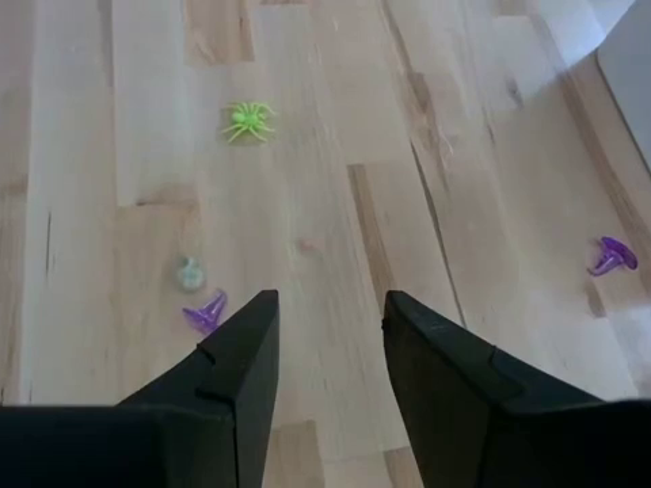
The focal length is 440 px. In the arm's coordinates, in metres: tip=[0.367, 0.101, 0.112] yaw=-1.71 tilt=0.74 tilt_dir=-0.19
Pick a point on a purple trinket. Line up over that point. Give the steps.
Purple trinket: at (202, 315)
Going straight down, the gripper lands at: (309, 367)
Error right in the image ≈ -0.054 m
Error up in the image ≈ 0.025 m
Image right, in the arm's axes = (cos(yaw), sin(yaw)) = (cos(-1.71), sin(-1.71)) = (-0.139, -0.990)
Image up, in the arm's axes = (-sin(yaw), cos(yaw)) = (0.990, -0.139)
Move = error right × image right + error up × image up = -0.054 × (-0.139, -0.990) + 0.025 × (0.990, -0.139) = (0.032, 0.050) m
Goal = tip + move = (0.367, 0.101) + (0.032, 0.050) = (0.399, 0.151) m
Distance to move = √(0.032² + 0.050²) = 0.059 m
Lined up before the move (within 0.02 m)? 0.059 ≥ 0.02, so no
